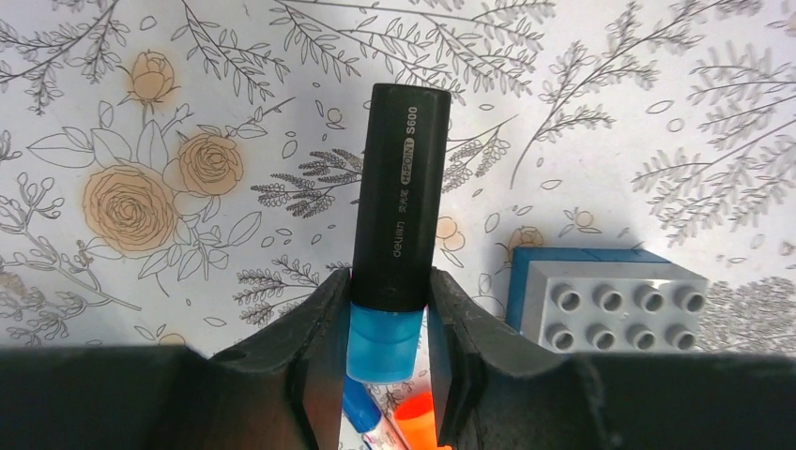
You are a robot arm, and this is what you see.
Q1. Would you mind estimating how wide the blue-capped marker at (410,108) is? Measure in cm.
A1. About 2.5 cm

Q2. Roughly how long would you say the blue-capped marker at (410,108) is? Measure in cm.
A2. About 10.1 cm

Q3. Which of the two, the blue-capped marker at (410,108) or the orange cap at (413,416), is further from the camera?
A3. The orange cap

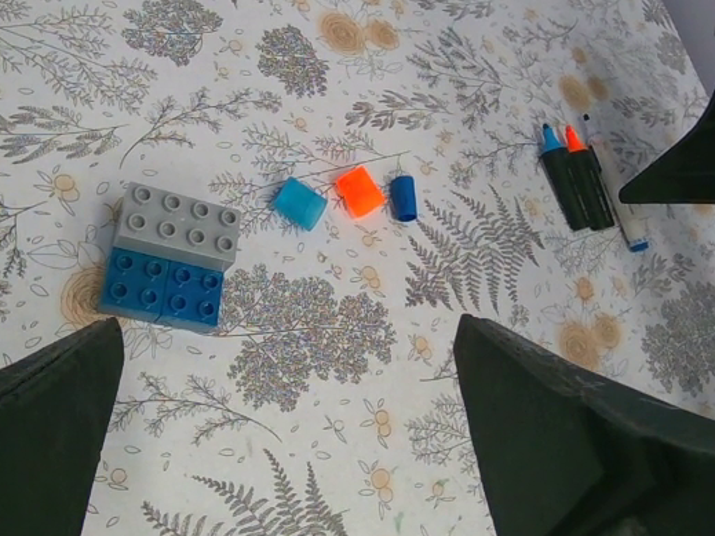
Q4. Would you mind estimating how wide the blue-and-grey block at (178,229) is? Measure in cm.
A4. About 3.6 cm

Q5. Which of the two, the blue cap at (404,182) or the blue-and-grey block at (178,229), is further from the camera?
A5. The blue cap

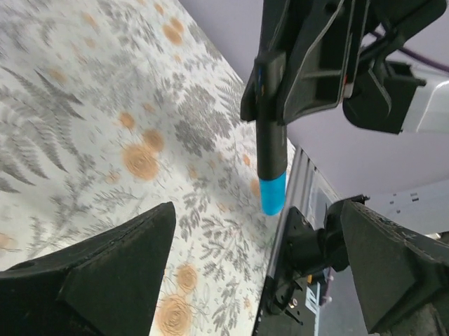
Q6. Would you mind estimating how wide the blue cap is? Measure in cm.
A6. About 1.6 cm

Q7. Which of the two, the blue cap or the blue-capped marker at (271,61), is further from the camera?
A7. The blue cap

